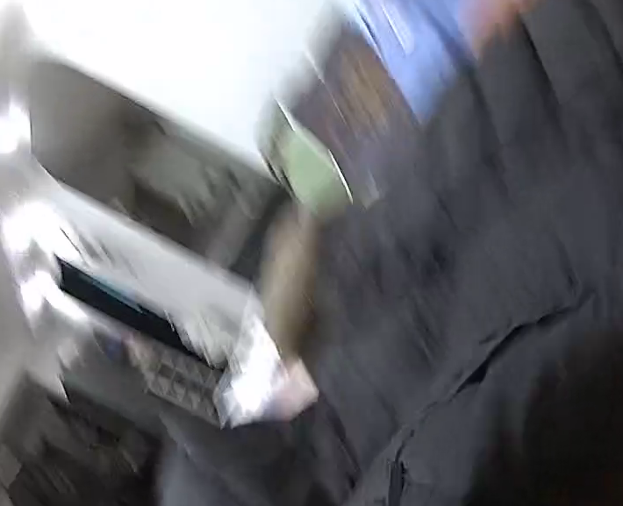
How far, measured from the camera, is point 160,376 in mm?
4468

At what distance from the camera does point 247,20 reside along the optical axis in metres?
1.80

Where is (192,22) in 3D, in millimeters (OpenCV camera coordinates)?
(-484, -889, 1912)

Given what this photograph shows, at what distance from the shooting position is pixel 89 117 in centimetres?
366.9

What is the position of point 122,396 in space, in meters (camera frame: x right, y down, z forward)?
(-1.802, 1.252, 4.682)

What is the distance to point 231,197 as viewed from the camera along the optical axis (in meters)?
4.28

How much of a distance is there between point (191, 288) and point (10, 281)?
212.0 centimetres

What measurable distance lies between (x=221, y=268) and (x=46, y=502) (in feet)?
10.39

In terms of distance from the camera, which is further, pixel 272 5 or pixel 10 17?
pixel 10 17

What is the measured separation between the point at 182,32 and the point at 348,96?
818 mm

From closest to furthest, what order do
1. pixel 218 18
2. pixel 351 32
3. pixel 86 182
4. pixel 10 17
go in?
pixel 351 32 → pixel 218 18 → pixel 10 17 → pixel 86 182

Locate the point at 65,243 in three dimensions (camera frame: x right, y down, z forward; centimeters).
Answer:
(-200.4, -14.4, 405.8)

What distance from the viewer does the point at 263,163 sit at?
83.09 inches

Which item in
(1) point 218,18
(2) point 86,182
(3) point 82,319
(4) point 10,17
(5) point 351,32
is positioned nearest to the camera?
(5) point 351,32

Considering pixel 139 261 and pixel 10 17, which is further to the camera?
pixel 139 261

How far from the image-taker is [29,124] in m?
3.06

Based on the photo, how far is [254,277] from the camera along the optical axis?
3.56 meters

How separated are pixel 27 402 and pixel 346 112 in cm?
482.1

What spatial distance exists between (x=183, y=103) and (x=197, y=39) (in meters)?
0.37

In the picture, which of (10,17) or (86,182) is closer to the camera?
(10,17)

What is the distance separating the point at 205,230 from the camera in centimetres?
399.4

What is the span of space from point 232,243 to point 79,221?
118.4 cm

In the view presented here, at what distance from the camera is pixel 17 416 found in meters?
4.77
